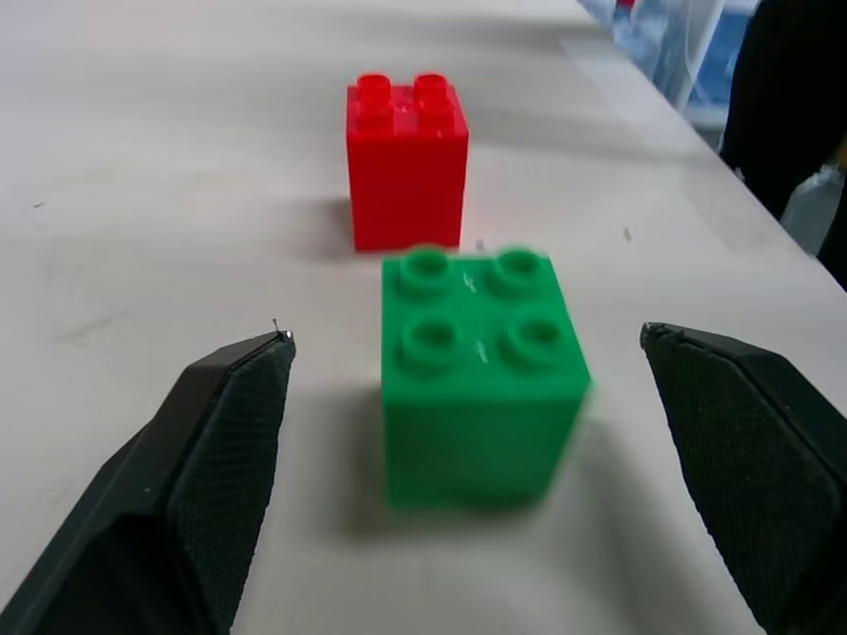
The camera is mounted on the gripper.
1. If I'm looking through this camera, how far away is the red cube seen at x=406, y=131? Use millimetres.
about 129 millimetres
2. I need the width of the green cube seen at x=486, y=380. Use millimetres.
about 31 millimetres
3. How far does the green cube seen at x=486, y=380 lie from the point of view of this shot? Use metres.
about 0.079 metres
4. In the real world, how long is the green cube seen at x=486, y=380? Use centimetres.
about 4.7 centimetres
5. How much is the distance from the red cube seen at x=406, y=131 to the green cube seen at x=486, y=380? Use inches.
about 3.0 inches
